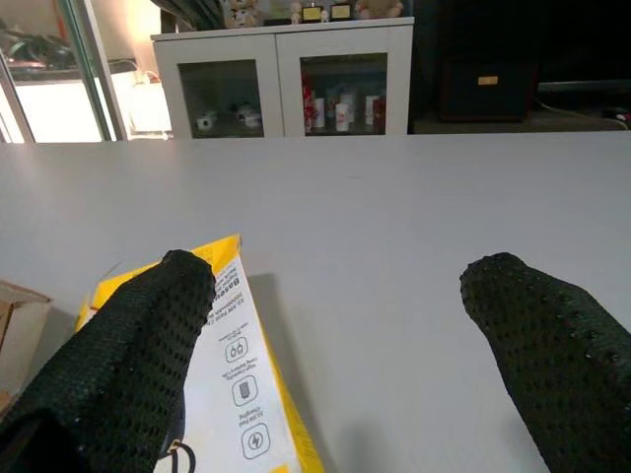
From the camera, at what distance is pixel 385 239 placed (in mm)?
347

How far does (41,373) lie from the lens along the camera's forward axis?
0.060m

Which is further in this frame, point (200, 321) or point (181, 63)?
point (181, 63)

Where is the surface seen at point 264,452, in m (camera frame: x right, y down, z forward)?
(-0.020, 0.092, 0.167)

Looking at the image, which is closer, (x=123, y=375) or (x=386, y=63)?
(x=123, y=375)

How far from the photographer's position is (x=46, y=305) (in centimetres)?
23.6

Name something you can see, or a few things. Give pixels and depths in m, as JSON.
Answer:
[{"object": "white cabinet", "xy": [287, 73], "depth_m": 1.039}]

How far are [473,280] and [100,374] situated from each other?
0.083 metres

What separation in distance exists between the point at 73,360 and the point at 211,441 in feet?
0.451

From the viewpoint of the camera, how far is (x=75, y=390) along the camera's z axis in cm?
5.7

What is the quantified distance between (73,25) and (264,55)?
933mm

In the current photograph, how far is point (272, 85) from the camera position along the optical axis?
1.060m

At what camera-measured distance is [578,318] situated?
69 millimetres

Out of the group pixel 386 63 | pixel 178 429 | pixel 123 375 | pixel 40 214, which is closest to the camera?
pixel 123 375

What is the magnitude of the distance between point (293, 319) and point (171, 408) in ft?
0.611

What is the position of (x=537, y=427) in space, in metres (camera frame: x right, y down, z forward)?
(0.044, 0.038, 0.077)

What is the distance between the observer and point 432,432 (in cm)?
18.6

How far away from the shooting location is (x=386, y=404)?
0.659ft
